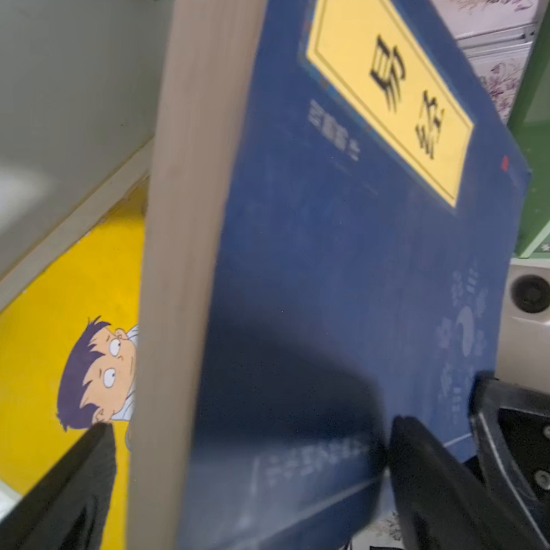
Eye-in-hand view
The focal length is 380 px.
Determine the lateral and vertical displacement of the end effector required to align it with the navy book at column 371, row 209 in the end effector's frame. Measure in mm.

29 millimetres right, 50 millimetres up

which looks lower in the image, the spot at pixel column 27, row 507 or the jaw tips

the spot at pixel column 27, row 507

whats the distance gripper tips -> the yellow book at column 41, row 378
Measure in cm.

8.4 centimetres

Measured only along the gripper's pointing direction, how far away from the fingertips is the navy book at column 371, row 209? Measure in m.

0.022 metres

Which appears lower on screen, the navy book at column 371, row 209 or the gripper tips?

the gripper tips

